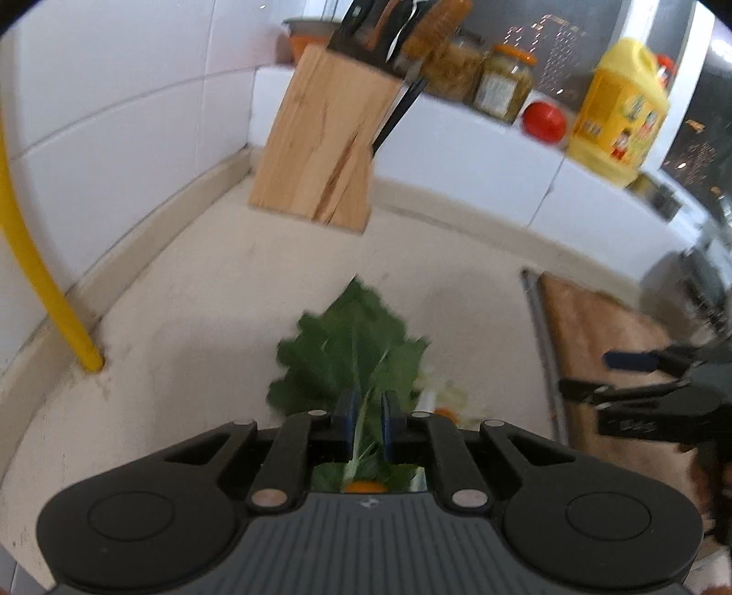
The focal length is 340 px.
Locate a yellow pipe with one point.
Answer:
[40,275]

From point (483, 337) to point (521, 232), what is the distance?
0.715 ft

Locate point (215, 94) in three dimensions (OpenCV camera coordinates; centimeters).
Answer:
(-17.9, -26.2, 30.9)

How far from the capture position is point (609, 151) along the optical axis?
0.338 m

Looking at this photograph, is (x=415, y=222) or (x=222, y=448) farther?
(x=415, y=222)

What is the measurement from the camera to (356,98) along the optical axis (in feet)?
0.958

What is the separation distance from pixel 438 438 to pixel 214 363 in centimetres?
21.1

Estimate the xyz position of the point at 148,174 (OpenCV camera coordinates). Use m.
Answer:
(-0.214, -0.140, 0.263)

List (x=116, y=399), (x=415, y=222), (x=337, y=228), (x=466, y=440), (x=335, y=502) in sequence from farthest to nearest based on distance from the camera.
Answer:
(x=415, y=222)
(x=337, y=228)
(x=116, y=399)
(x=466, y=440)
(x=335, y=502)

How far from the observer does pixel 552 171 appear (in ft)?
1.295

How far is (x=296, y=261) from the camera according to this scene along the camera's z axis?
34.8cm

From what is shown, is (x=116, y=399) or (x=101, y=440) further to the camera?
(x=116, y=399)

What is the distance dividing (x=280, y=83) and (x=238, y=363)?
377 mm

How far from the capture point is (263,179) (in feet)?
1.212

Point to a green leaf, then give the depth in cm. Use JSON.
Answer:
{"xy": [352, 352], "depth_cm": 24.1}

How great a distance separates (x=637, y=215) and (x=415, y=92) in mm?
392

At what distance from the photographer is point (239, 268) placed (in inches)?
12.65

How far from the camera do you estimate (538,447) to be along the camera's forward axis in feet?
0.257

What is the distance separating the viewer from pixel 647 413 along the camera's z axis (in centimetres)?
13.7
